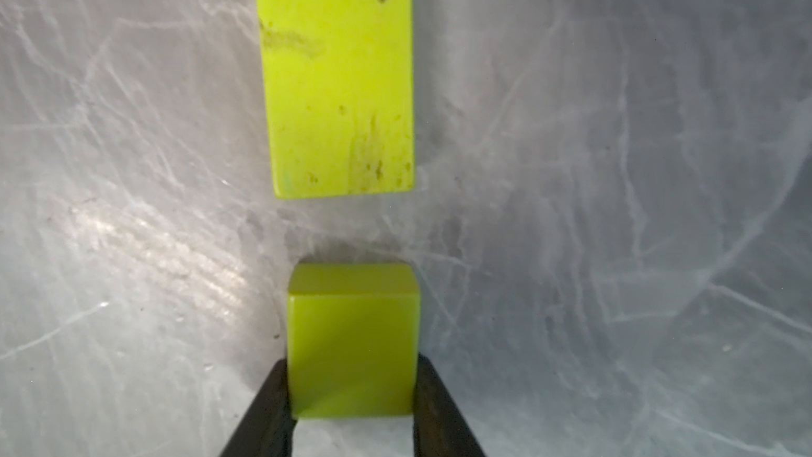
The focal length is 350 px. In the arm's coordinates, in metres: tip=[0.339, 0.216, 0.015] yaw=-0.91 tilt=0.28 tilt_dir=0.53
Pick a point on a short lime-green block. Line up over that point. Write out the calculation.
Short lime-green block: at (352, 305)
Where the gripper would land: (356, 377)
Gap right in the image ≈ -0.001 m
Gap up in the image ≈ 0.026 m
Image right, in the arm's axes = (cos(yaw), sin(yaw)) = (cos(-0.91), sin(-0.91)) = (0.614, -0.790)
Image up, in the arm's axes = (-sin(yaw), cos(yaw)) = (0.790, 0.614)
Move = gap right * image right + gap up * image up = -0.001 * (0.614, -0.790) + 0.026 * (0.790, 0.614) = (0.020, 0.017) m
Goal = tip + move = (0.339, 0.216) + (0.020, 0.017) = (0.359, 0.233) m
Distance to move = sqrt(0.020^2 + 0.017^2) = 0.026 m
Lined up already (within 0.02 m)? 0.026 >= 0.02, so no
